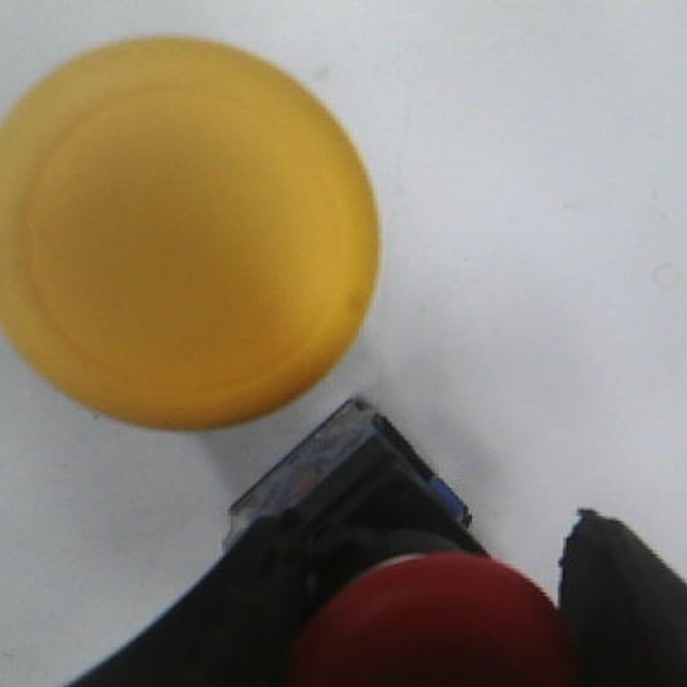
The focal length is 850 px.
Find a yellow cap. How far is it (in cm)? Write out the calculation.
Position in the image: (177, 214)
Edges: (175, 39), (175, 427)
Size in the image = 427 - 39 = 388 px
Real size: about 3.7 cm
Distance from the camera = focal length * real size / size in the image = 850 * 3.7 / 388 = 8.1 cm
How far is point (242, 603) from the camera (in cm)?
9.6
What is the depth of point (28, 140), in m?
0.08
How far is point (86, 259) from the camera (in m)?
0.08
